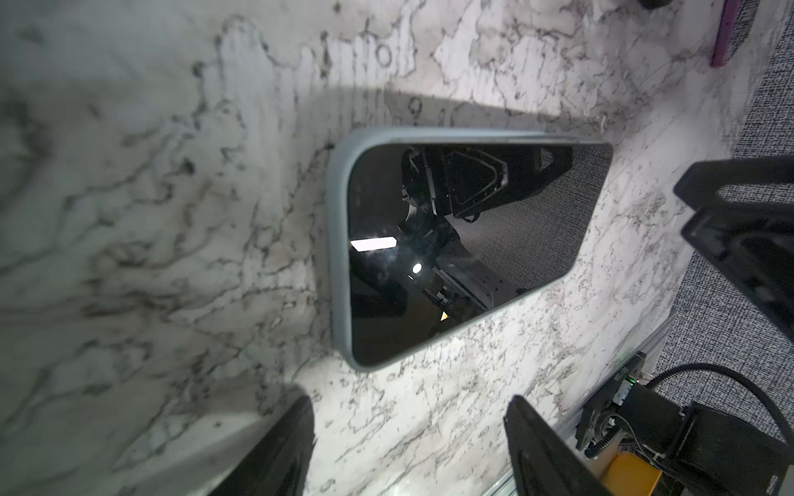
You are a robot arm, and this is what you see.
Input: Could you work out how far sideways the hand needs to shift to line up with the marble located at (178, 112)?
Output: Left 0.046 metres
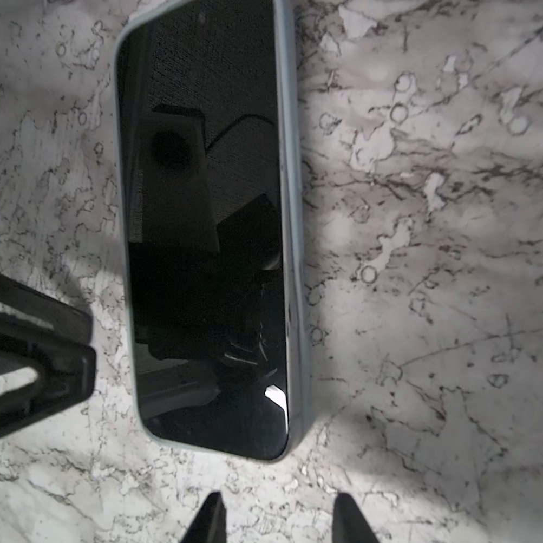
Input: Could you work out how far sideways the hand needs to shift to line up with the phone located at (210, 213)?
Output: Left 0.023 metres
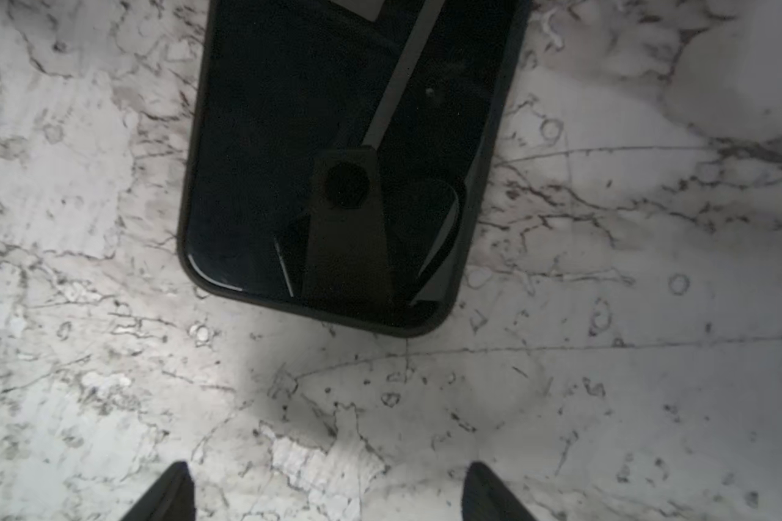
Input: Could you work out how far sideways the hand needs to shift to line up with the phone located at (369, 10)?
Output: Right 0.011 metres
